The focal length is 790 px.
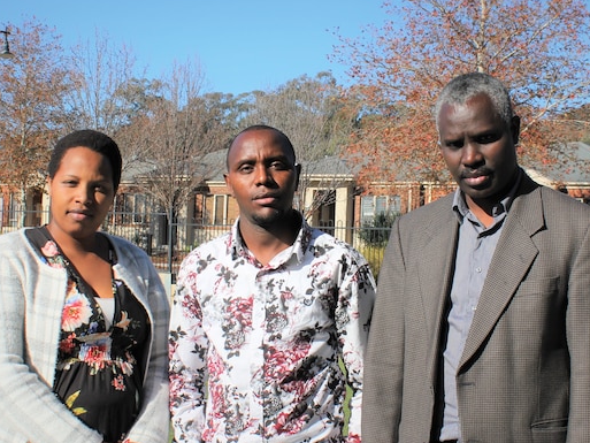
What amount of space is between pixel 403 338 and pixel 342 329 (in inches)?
12.2

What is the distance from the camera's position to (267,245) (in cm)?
309

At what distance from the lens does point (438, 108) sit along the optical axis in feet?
9.10

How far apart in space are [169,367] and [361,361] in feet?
2.53

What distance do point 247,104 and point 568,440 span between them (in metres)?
54.2

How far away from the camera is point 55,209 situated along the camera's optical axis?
119 inches

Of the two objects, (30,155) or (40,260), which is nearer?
(40,260)

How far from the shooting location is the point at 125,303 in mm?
3007

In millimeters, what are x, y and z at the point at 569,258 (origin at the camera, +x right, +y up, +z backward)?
(878, -118, -2534)

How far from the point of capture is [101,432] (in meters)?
2.80

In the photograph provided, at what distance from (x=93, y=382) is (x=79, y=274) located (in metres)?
0.42

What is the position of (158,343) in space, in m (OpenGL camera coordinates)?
(-0.54, -0.48, -3.12)

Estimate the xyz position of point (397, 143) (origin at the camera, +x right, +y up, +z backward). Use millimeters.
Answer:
(2636, 2010, -20507)

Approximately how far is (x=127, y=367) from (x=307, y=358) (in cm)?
67

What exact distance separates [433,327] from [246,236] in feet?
2.81

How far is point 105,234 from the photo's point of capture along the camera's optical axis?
3.30 meters

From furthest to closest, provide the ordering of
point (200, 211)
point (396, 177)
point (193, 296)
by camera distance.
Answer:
1. point (200, 211)
2. point (396, 177)
3. point (193, 296)

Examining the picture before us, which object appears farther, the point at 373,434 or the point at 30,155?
the point at 30,155

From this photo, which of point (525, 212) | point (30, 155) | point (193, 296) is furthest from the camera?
point (30, 155)

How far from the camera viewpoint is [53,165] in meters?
3.04

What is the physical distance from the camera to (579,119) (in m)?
20.4

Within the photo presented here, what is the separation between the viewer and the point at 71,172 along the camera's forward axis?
2.98 meters

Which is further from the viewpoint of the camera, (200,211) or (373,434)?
(200,211)
